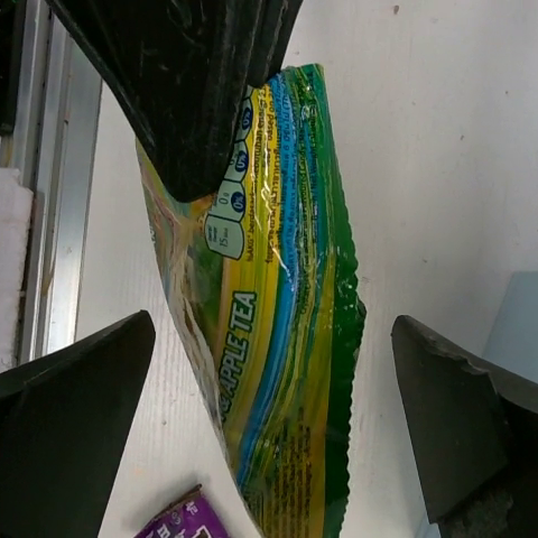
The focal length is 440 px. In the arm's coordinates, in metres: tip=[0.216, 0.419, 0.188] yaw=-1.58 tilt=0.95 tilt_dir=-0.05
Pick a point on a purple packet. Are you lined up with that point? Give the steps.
Purple packet: pixel (189, 518)
Going straight down, the gripper lands at: (272, 324)
Gap right in the image ≈ -0.054 m
Gap up in the image ≈ -0.137 m
Image right, in the arm's axes = (cos(yaw), sin(yaw)) = (cos(-1.58), sin(-1.58)) = (-0.009, -1.000)
Image up, in the arm's axes = (-sin(yaw), cos(yaw)) = (1.000, -0.009)
Move = gap right · image right + gap up · image up = -0.054 · (-0.009, -1.000) + (-0.137) · (1.000, -0.009) = (-0.137, 0.055) m
New position = tip + move = (0.216, 0.419) + (-0.137, 0.055) = (0.079, 0.474) m
Length of the move = √((-0.137)² + 0.055²) = 0.148 m
Lined up (within 0.02 m)? 0.148 ≥ 0.02, so no
